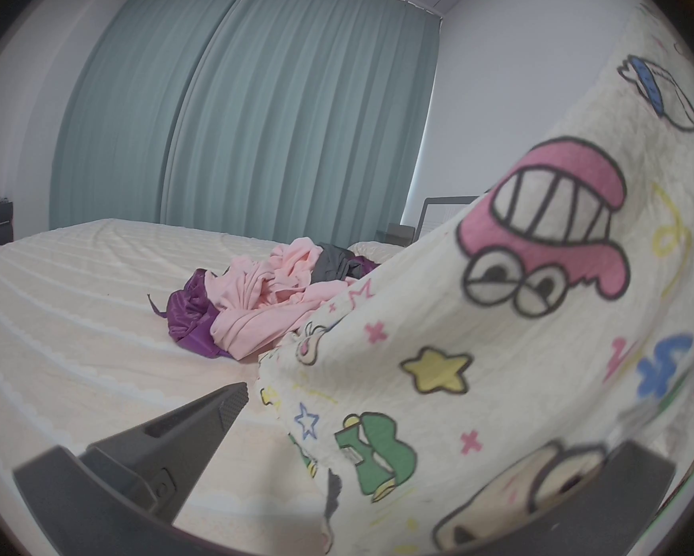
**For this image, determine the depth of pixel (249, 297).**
approx. 262 mm

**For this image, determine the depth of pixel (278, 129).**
approx. 1162 mm

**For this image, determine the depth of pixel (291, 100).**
approx. 1113 mm

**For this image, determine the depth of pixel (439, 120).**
approx. 1190 mm

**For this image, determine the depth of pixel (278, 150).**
approx. 1209 mm

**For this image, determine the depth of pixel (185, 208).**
approx. 1160 mm

